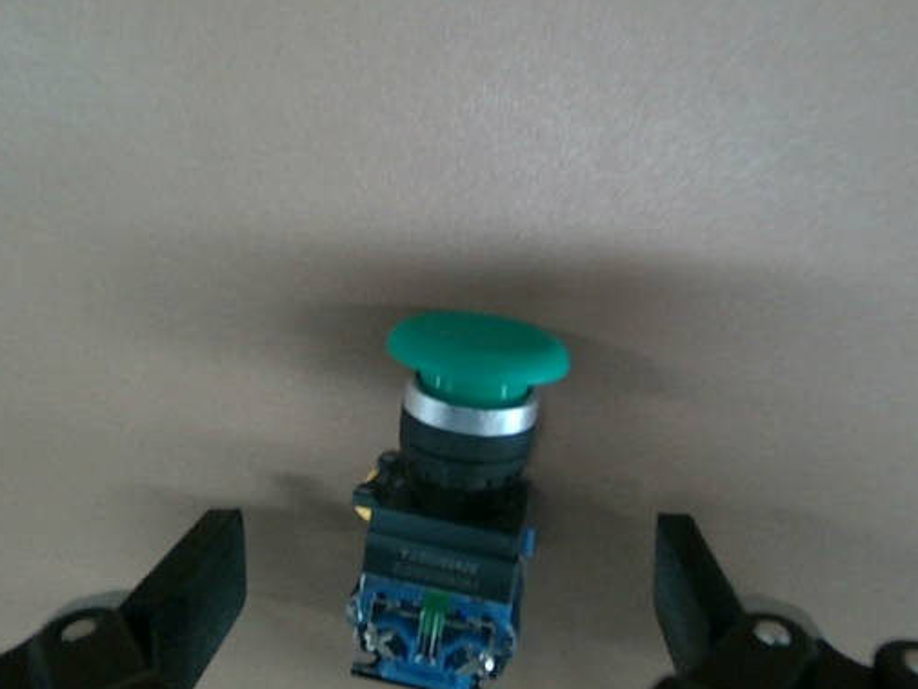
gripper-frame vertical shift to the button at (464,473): Up by 20 millimetres.
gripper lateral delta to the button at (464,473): Right by 3 millimetres.
